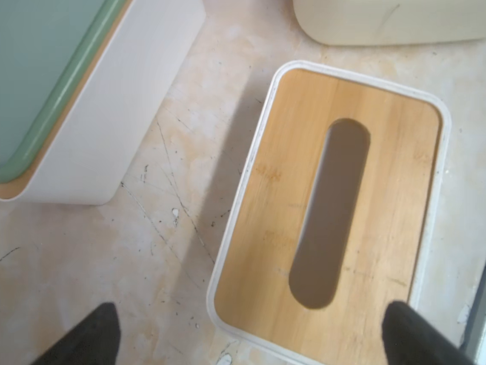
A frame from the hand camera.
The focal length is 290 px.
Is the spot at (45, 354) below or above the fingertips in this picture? In the picture, the spot at (45, 354) is below the fingertips.
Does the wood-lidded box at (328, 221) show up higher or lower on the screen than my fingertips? The wood-lidded box at (328, 221) is higher in the picture.
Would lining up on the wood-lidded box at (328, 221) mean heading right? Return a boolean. True
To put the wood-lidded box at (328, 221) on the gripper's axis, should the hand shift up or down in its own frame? Go down.
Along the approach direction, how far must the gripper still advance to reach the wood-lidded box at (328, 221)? Something like 3.5 in.
